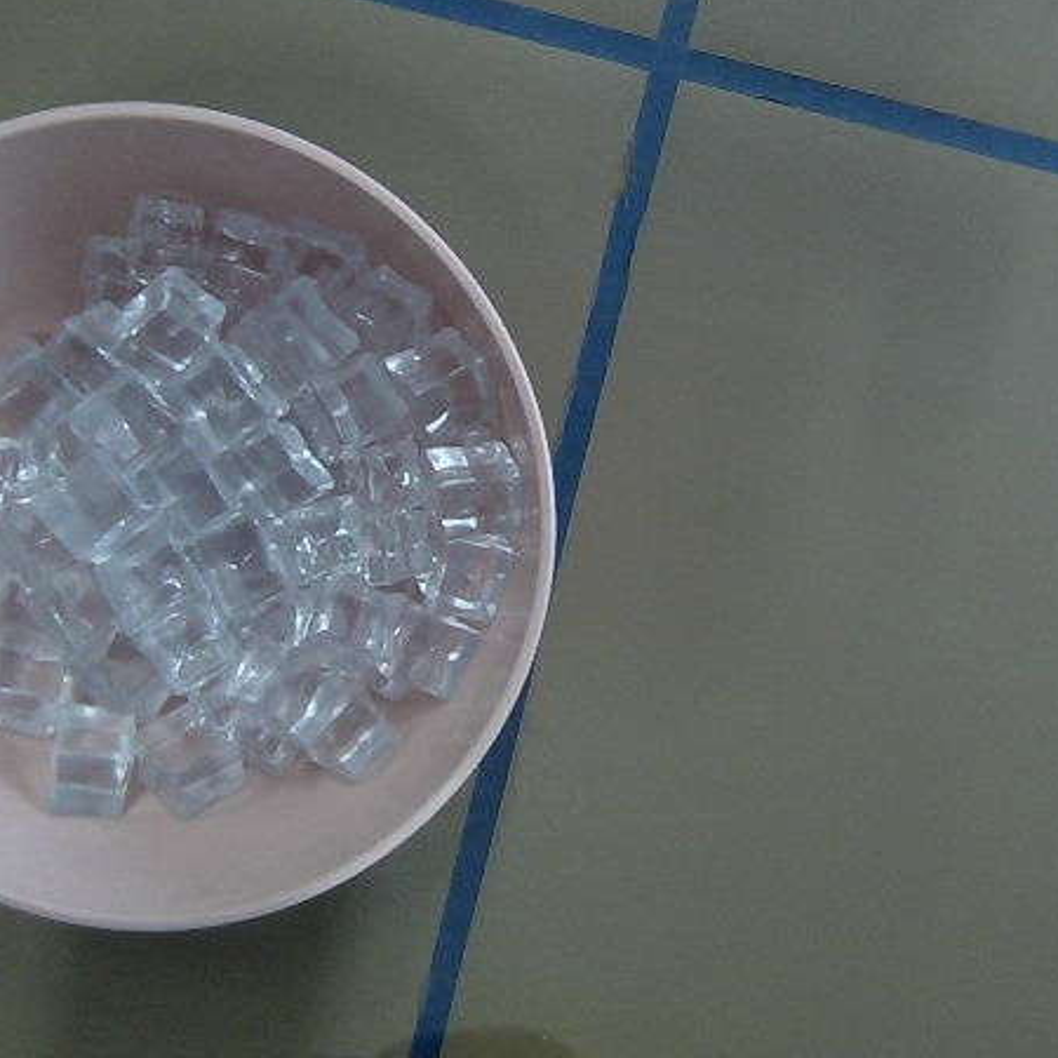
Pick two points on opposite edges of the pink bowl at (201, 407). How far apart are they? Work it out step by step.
True size ≈ 20.0 cm
Edges: (201, 111), (201, 925)
Size in pixels = 925 - 111 = 814 px
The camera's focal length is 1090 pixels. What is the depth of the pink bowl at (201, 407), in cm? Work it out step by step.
Depth = focal length · true size / size in pixels = 1090 · 20.0 / 814 = 26.8 cm
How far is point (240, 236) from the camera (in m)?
0.310
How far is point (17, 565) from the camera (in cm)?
31.2
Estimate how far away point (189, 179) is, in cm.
29.3
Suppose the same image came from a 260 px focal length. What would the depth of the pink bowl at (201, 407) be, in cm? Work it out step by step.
Depth = focal length · true size / size in pixels = 260 · 20.0 / 814 = 6.4 cm
